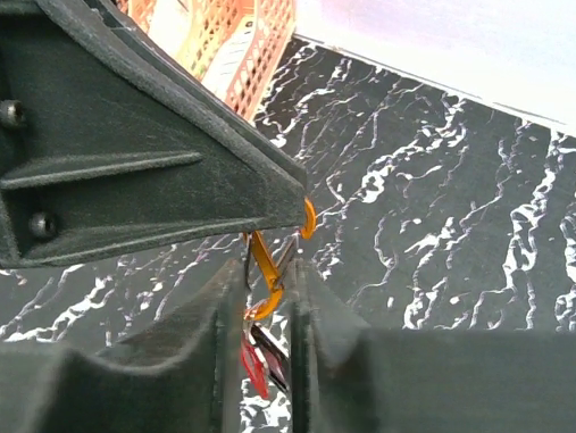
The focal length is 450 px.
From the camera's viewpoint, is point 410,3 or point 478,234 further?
point 410,3

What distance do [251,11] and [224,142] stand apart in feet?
1.98

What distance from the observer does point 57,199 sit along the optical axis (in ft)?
0.40

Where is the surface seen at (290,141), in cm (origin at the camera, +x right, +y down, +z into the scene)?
(0.3, -9.0, 53.7)

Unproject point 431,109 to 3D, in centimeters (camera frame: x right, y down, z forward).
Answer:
(17.6, -13.1, 54.5)

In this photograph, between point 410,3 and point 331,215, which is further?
point 410,3

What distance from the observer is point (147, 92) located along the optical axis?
0.11 metres

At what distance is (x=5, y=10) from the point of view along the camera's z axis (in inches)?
3.92

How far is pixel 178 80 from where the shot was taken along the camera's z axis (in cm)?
12.2

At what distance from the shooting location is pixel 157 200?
127mm

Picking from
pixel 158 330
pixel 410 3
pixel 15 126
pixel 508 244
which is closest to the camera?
pixel 158 330

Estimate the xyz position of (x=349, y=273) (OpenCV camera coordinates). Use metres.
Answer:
(0.060, 0.056, 0.439)

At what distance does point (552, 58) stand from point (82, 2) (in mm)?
530

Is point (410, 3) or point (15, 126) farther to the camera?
point (410, 3)

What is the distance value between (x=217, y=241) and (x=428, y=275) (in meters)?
0.22

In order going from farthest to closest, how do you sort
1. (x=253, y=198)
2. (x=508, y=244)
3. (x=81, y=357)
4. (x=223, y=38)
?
(x=223, y=38)
(x=508, y=244)
(x=253, y=198)
(x=81, y=357)

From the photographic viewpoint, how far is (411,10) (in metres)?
0.54

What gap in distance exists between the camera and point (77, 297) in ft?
1.47

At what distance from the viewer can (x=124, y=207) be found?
12.6cm

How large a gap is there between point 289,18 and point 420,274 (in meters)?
0.41

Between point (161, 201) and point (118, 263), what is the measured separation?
0.37 metres

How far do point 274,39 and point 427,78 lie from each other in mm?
206

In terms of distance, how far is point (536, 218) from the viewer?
45.3cm
